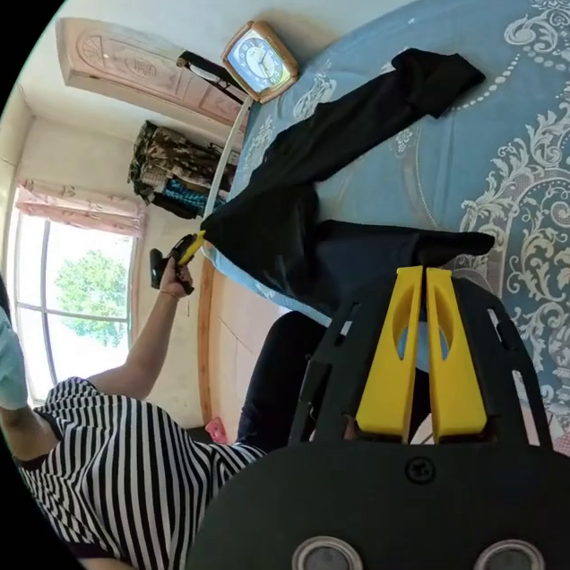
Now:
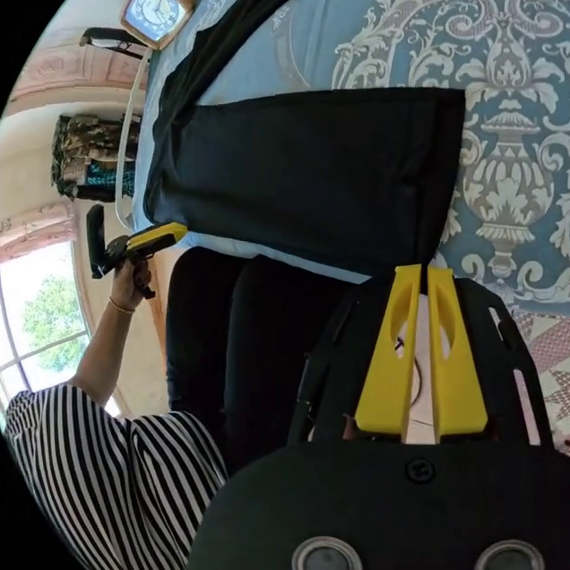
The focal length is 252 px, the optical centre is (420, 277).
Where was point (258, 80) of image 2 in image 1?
[386, 198]
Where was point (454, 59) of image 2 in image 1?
[555, 245]
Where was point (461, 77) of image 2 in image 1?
[557, 261]
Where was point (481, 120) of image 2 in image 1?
[567, 298]
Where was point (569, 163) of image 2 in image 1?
out of view
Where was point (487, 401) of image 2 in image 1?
on the gripper
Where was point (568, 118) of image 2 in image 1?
out of view
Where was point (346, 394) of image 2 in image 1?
on the gripper
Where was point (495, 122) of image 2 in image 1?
out of view
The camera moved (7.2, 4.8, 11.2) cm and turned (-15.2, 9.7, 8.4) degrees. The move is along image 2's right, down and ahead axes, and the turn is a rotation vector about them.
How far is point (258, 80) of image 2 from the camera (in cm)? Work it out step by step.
Match in image 1: (386, 198)
Lens distortion: too large to triangulate
Depth by eye ≈ 24.0 cm
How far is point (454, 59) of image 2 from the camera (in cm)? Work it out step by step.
Match in image 1: (555, 245)
Lens distortion: too large to triangulate
Depth by eye ≈ 16.0 cm
